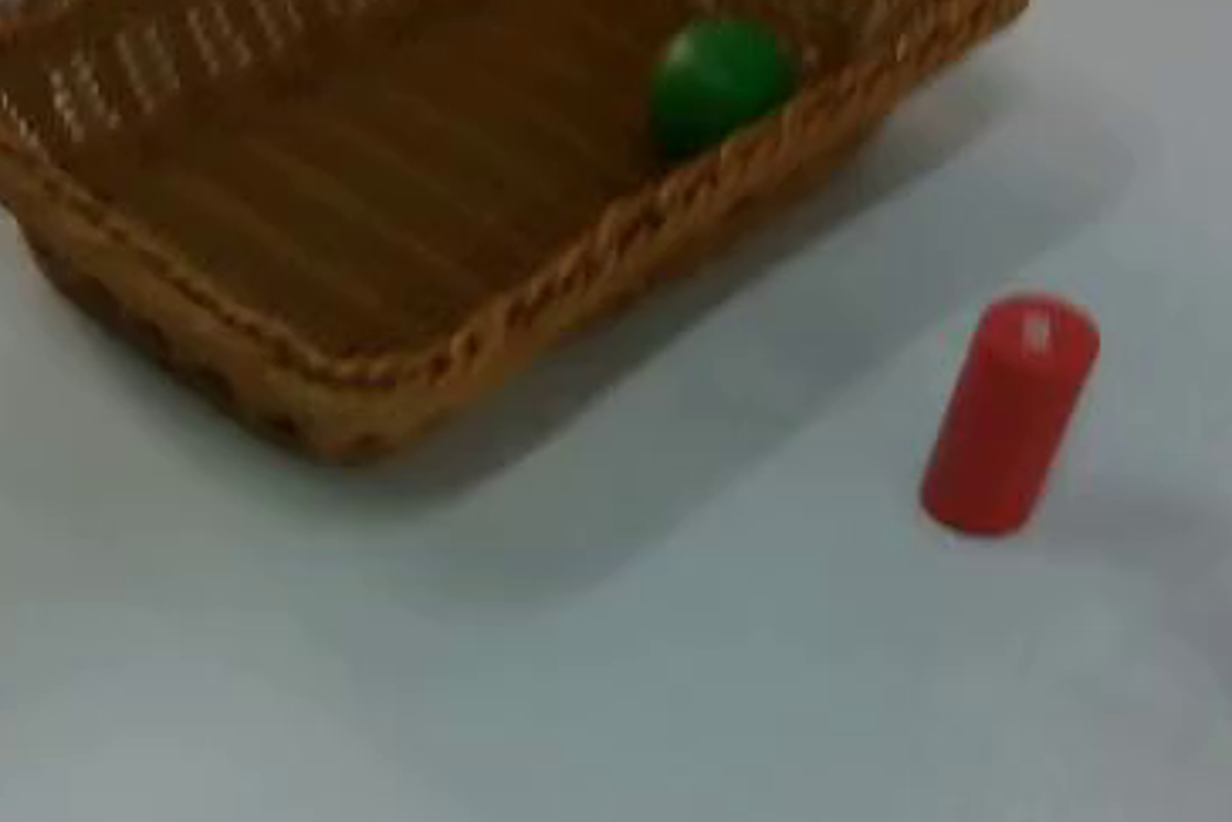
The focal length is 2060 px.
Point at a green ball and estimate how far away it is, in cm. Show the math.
Pixel: (719, 76)
Opposite edges: (651, 114), (777, 41)
Apparent size = sqrt((777 - 651)^2 + (114 - 41)^2) = 146 px
True size ≈ 4.1 cm
Distance from the camera = focal length * true size / apparent size = 2060 * 4.1 / 146 = 57.8 cm
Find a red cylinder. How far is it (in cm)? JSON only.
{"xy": [1010, 414], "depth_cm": 50.6}
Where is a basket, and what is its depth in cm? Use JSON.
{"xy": [238, 367], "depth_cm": 49.8}
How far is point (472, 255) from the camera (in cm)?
59.7
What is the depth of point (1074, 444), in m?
0.56
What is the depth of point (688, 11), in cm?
68.6
